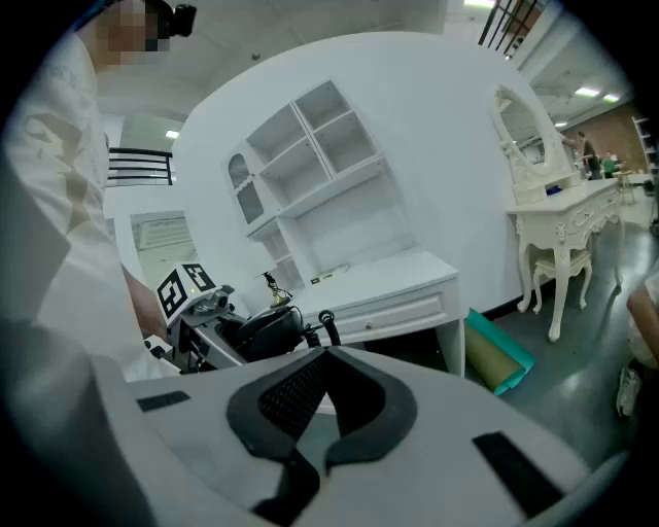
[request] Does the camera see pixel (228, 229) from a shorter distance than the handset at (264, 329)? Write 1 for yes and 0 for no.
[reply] 0
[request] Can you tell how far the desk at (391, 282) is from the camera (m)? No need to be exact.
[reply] It's about 0.51 meters away.
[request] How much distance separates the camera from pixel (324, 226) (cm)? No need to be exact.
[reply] Approximately 104 centimeters.
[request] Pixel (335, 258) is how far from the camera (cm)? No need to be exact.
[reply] About 107 centimeters.
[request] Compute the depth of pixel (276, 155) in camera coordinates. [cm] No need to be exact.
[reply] That's 101 centimeters.
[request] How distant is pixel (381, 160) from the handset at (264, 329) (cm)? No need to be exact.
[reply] Roughly 83 centimeters in a straight line.
